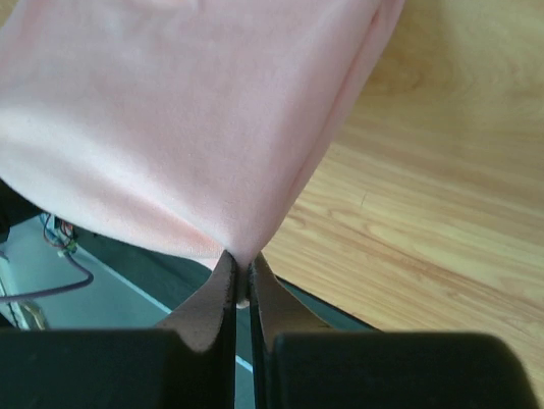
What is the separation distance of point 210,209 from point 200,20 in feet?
0.372

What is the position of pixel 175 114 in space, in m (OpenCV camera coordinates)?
(-0.045, -0.042, 0.182)

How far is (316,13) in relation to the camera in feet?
0.586

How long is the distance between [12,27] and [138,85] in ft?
0.366

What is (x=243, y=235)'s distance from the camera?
5.49 inches

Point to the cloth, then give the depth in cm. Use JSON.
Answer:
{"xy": [182, 93], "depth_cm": 18.8}

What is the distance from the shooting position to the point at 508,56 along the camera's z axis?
0.555ft

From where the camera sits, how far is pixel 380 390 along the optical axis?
0.032m

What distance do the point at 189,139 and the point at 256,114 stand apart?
0.031 metres

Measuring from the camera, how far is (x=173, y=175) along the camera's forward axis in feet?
0.540

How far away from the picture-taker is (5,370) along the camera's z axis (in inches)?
1.21

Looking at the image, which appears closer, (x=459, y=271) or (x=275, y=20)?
(x=275, y=20)

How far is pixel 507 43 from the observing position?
16.7cm

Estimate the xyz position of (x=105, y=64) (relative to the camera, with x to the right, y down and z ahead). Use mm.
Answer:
(-90, -76, 208)

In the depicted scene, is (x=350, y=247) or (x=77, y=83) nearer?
(x=77, y=83)

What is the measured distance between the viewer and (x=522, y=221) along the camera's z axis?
194 millimetres

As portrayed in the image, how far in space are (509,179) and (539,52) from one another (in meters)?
0.056

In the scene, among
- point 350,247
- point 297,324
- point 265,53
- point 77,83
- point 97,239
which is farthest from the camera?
point 97,239
